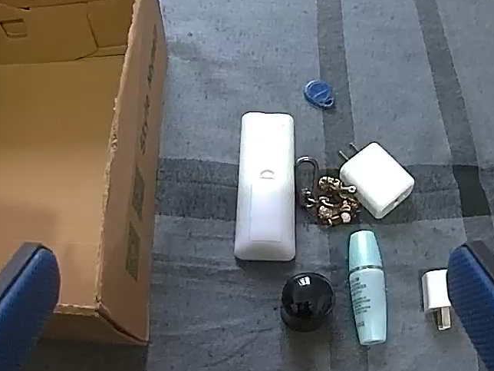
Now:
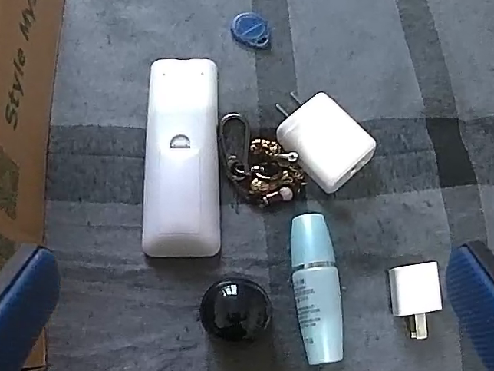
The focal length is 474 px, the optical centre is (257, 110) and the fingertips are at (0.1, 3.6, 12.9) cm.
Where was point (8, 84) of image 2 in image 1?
[141, 121]
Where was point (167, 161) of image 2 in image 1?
[257, 188]
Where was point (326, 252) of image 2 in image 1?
[376, 259]
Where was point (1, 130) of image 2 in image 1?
[137, 155]
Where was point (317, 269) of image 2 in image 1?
[369, 270]
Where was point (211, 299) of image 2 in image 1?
[289, 289]
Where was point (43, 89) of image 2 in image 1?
[156, 129]
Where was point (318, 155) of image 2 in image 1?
[371, 188]
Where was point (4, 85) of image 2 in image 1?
[139, 121]
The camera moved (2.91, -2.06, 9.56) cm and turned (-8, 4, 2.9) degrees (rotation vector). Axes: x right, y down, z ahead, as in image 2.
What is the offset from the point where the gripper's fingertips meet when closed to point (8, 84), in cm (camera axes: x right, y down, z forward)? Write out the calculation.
Match in image 1: (141, 121)
Lens distortion: too large to triangulate
Depth ≈ 24.3 cm
Right of the camera ≈ -14.1 cm
Down from the camera ≈ -1.5 cm
Offset = (right, down, depth) - fingertips = (-14.1, -1.5, 24.3) - (0.1, 3.6, 12.9) = (-14.2, -5.1, 11.4) cm
If I closed now, would that point be between the fingertips? no
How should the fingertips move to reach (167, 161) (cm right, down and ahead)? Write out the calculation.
Match in image 1: (257, 188)
Lens distortion: small
With the camera's turn undone = (257, 188) rotated by (8, -4, -2.9) degrees = (226, 122)
Parallax in x = 226 - 167 = 59 px
Pixels from centre = 226 - 257 = -31 px
Depth = (focal length × move right - pixels from centre × move ahead) / parallax = (474 × 2.91 - (-31) × 9.56) / 59 = (1379.34 - (-296.36)) / 59 = 1675.7 / 59 = 28.4 cm
Right of the camera = (x - centre x) × depth / focal length = (167 - 257) × 28.4 / 474 = -5.4 cm
Down from the camera = (y - centre y) × depth / focal length = (161 - 110) × 28.4 / 474 = 3.1 cm
Offset = (right, down, depth) - fingertips = (-5.4, 3.1, 28.4) - (0.1, 3.6, 12.9) = (-5.5, -0.5, 15.5) cm
If I closed now, would that point be between the fingertips? no
